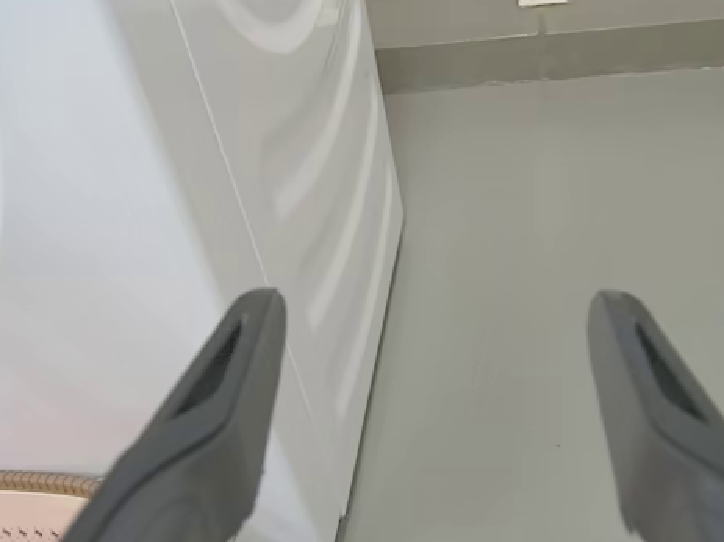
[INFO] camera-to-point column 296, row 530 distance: 20.1 inches
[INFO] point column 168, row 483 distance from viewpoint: 2.9 inches
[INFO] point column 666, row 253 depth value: 28.0 inches
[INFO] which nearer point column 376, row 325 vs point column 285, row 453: Point column 285, row 453
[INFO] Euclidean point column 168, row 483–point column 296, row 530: 18.1 inches
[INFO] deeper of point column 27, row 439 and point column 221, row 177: Point column 27, row 439
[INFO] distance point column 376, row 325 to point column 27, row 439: 11.3 inches
